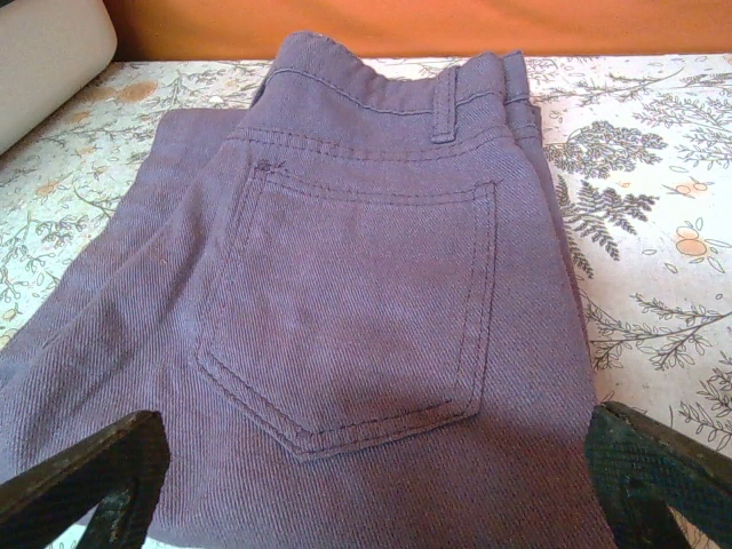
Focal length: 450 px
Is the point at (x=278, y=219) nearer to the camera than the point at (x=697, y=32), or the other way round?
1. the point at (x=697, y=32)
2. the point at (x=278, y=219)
2
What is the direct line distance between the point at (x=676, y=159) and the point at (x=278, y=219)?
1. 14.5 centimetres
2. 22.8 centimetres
2
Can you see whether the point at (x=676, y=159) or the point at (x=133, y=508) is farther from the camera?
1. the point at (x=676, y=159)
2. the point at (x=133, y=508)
1
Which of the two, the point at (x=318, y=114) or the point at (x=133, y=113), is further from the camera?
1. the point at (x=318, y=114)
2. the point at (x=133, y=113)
2
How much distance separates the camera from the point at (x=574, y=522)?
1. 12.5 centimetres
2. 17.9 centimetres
1
